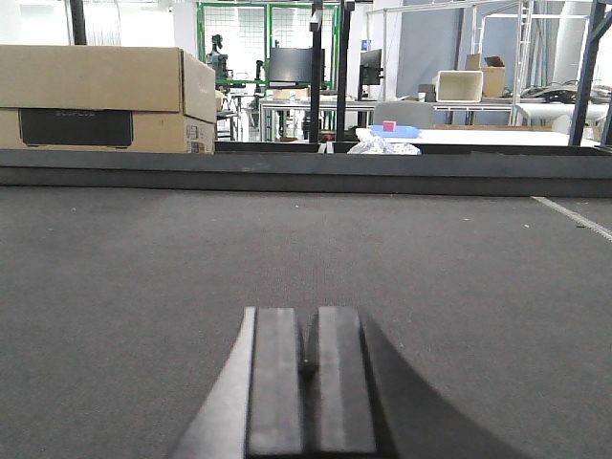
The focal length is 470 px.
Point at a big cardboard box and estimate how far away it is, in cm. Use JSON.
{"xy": [69, 98], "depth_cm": 98.1}
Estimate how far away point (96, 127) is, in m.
0.994
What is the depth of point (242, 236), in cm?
71.4
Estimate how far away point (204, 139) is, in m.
1.124
